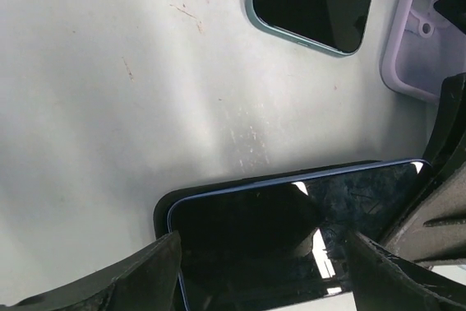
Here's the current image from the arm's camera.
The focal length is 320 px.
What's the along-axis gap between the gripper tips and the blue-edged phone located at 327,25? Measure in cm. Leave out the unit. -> 10.4
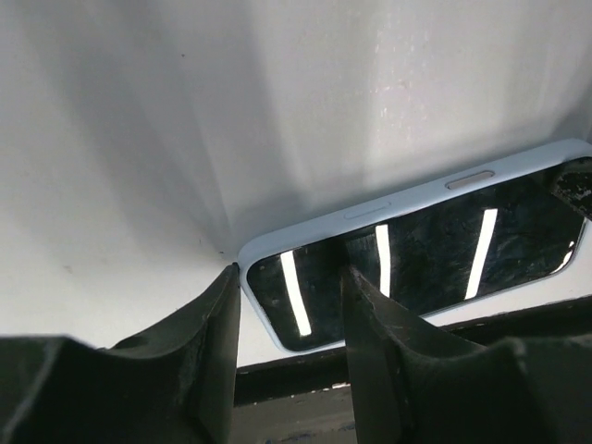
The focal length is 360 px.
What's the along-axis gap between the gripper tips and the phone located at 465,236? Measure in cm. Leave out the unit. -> 0.8
